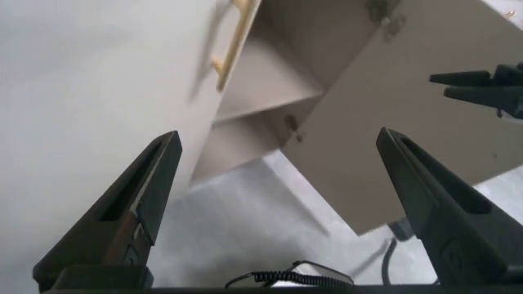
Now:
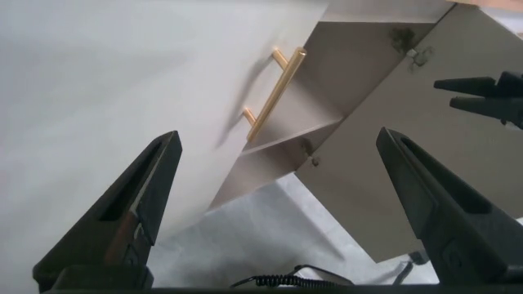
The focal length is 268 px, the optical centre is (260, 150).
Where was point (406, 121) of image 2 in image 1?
[383, 90]
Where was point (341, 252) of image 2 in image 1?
[327, 228]
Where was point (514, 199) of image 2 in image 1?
[482, 161]
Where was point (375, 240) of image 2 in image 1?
[357, 213]
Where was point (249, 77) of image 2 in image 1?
[212, 22]
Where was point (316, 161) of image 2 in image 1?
[300, 136]
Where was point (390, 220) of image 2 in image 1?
[370, 192]
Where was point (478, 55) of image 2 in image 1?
[447, 20]
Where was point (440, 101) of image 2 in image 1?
[414, 68]
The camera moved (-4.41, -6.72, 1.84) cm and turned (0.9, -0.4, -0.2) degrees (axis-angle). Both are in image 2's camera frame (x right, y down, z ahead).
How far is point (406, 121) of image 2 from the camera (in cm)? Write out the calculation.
Match in image 1: (383, 90)
Lens distortion: small
Without the rotation = (383, 90) rotated by (-0.9, 0.4, 0.2) degrees = (385, 95)
Parallax in y = 95 - 121 = -26 px
Pixels from centre = 95 - 150 = -55 px
Depth = (focal length * move down - pixels from centre * move ahead) / parallax = (268 * (-6.72) - (-55) * 1.84) / (-26) = (-1800.96 - (-101.2)) / (-26) = -1699.76 / (-26) = 65.4 cm
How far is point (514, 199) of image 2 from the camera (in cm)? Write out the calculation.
Match in image 1: (482, 161)
Lens distortion: small
Without the rotation = (482, 161) rotated by (-0.9, 0.4, 0.2) degrees = (485, 166)
Parallax in y = 166 - 199 = -33 px
Pixels from centre = 166 - 150 = 16 px
Depth = (focal length * move down - pixels from centre * move ahead) / parallax = (268 * (-6.72) - 16 * 1.84) / (-33) = (-1800.96 - 29.44) / (-33) = -1830.4 / (-33) = 55.5 cm
